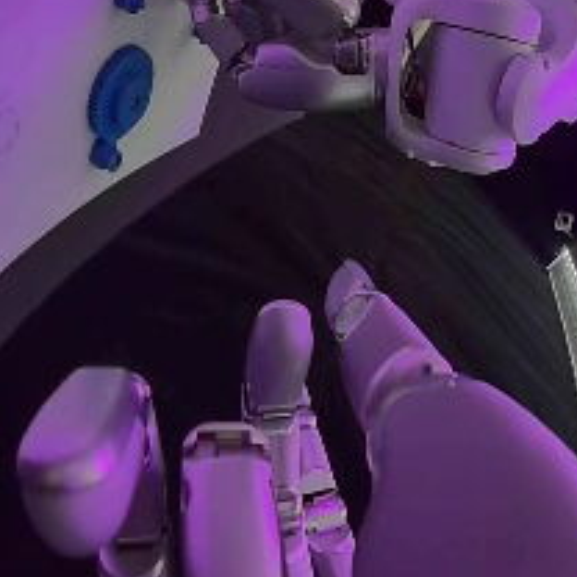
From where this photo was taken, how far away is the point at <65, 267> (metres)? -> I'd estimate 0.34 metres.
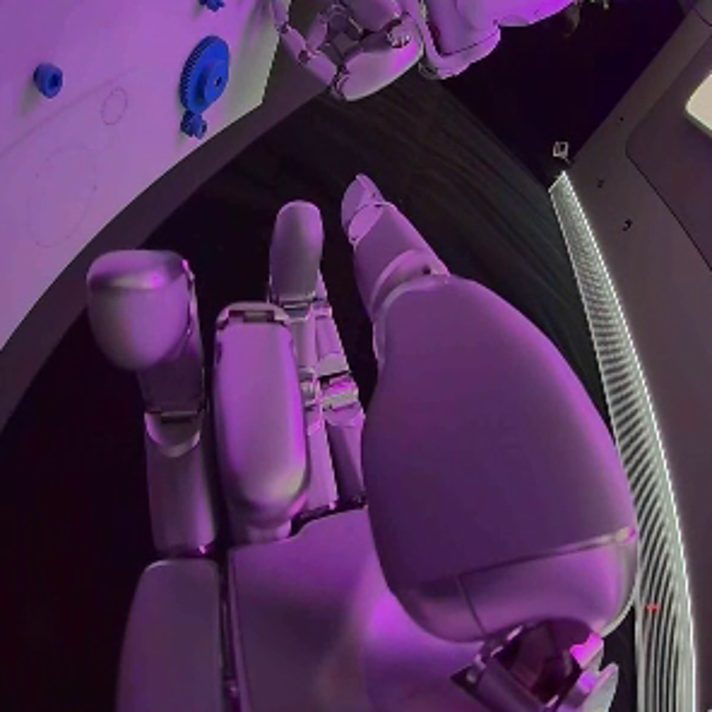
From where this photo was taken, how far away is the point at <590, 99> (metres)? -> I'd estimate 1.93 metres.
